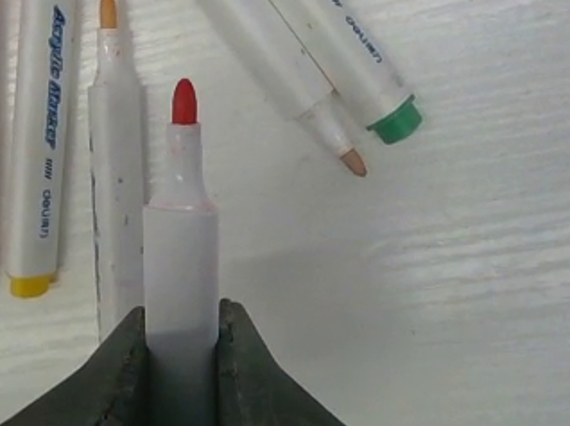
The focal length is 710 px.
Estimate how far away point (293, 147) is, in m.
0.170
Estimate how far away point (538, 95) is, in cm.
16.0
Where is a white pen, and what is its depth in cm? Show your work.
Pixel: (115, 101)
Edges: (92, 166), (142, 165)
Span in pixels = sqrt((142 - 92)**2 + (166 - 165)**2) = 50 px
Actual span ~ 1.2 cm
Distance = focal length * actual span / span in pixels = 710 * 1.2 / 50 = 17.0 cm
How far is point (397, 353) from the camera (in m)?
0.179
